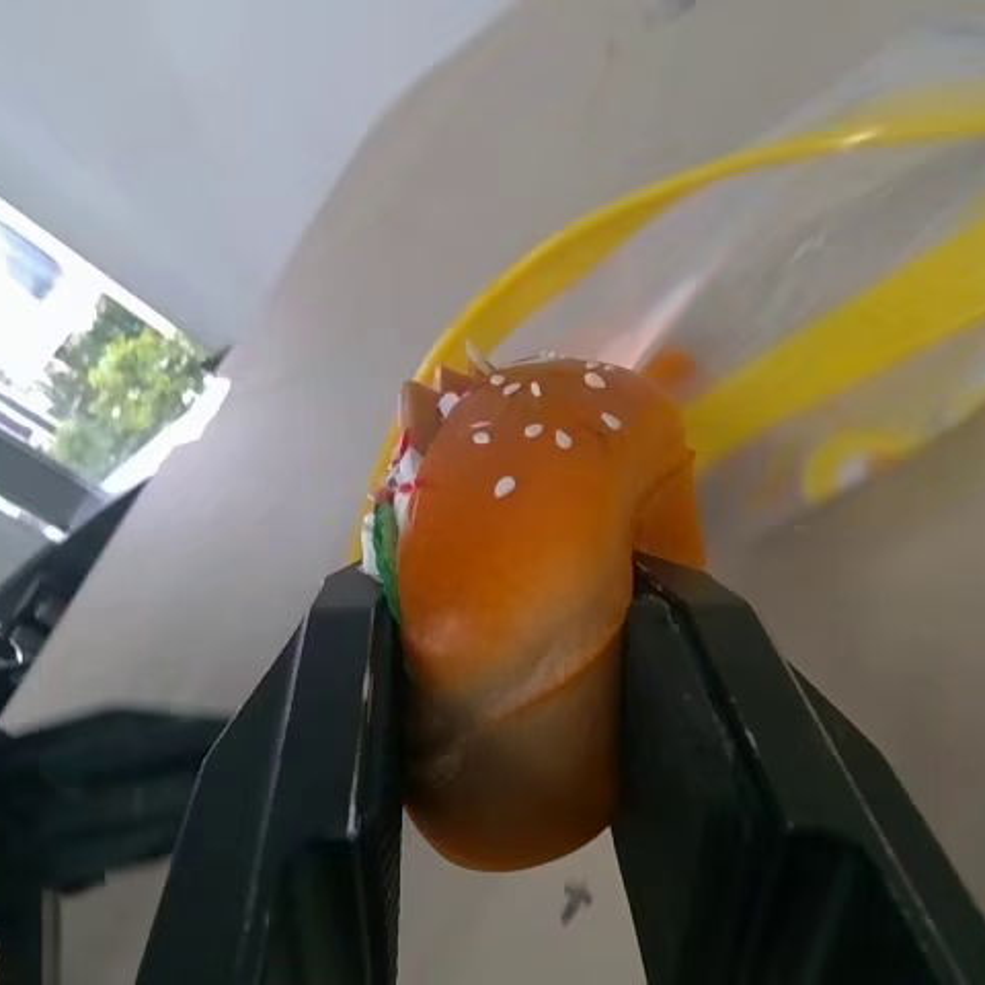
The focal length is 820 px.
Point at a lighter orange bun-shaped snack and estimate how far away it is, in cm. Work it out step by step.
Location: (540, 470)
Edges: (512, 366), (567, 852)
Span in pixels = √((567 - 512)² + (852 - 366)²) = 489 px
Physical span ≈ 5.0 cm
Depth = focal length · physical span / span in pixels = 820 · 5.0 / 489 = 8.4 cm
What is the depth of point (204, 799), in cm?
6.1
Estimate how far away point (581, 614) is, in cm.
7.2
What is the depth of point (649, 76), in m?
0.342
